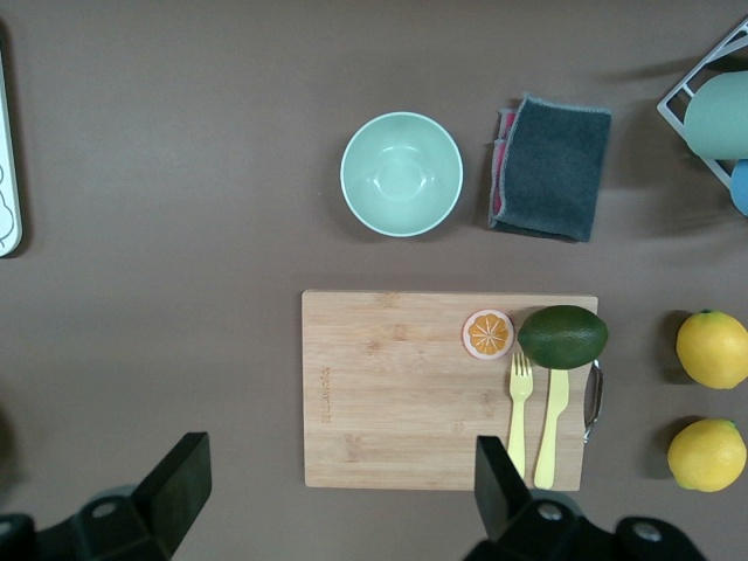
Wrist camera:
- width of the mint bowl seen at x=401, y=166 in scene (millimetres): 120
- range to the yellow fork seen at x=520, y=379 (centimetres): 50.6
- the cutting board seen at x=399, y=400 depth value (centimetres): 52.2
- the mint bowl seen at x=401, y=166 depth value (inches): 18.9
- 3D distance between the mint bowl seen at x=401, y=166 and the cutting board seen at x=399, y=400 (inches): 10.3
